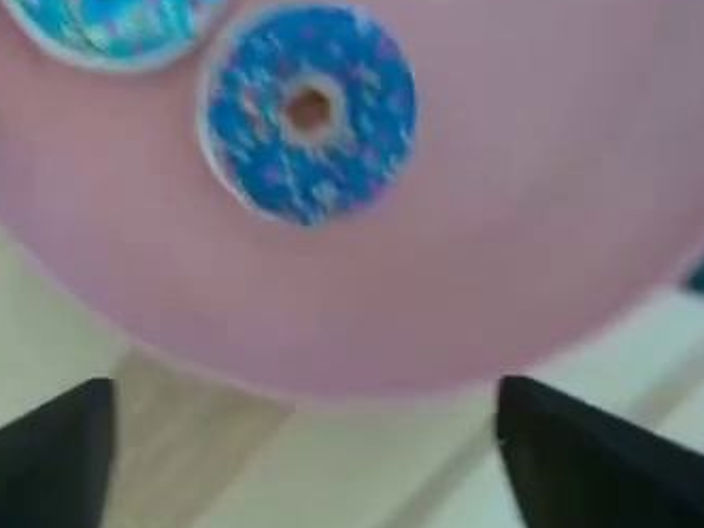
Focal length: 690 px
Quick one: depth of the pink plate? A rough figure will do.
0.16 m
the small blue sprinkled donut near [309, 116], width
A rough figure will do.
0.05 m
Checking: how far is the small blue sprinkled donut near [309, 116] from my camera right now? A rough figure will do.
0.15 m
